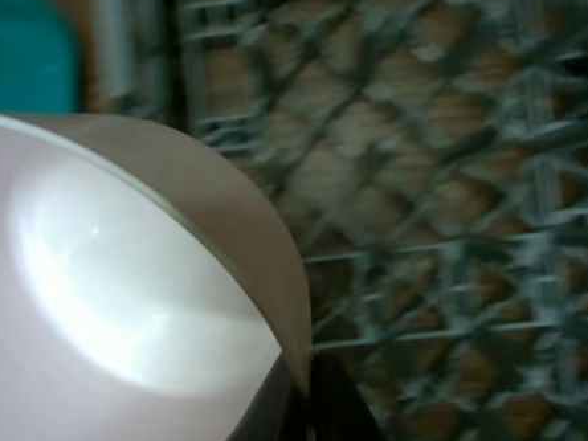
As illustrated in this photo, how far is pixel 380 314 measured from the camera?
0.846 ft

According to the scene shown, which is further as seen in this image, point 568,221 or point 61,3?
point 61,3

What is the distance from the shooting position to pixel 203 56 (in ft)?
0.877

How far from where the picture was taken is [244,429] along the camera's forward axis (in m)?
0.061

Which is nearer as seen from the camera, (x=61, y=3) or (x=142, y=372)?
(x=142, y=372)

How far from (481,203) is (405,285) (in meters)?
0.067

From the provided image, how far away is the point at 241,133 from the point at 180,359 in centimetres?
15.8

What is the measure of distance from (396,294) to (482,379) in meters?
0.073

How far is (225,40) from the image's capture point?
0.266m

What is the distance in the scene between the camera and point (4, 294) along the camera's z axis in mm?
132

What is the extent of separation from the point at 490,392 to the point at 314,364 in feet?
0.719

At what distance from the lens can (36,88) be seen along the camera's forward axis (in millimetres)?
281

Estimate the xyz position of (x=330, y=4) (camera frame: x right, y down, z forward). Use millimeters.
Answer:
(23, -134, 263)

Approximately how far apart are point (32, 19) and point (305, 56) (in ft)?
0.580

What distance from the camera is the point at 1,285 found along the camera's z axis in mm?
131

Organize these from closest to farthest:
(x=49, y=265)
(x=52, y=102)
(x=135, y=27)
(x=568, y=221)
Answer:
(x=49, y=265), (x=135, y=27), (x=568, y=221), (x=52, y=102)

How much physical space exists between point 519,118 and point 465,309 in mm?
118

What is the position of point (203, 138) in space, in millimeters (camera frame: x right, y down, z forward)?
(-55, -50, 263)

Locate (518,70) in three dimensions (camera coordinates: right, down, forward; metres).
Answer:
(0.134, -0.089, 0.249)

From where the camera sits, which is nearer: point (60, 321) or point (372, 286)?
point (60, 321)

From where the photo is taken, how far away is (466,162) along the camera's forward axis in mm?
254

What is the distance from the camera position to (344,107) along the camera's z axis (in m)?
0.264

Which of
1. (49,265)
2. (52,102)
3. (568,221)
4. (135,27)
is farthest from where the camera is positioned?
(52,102)
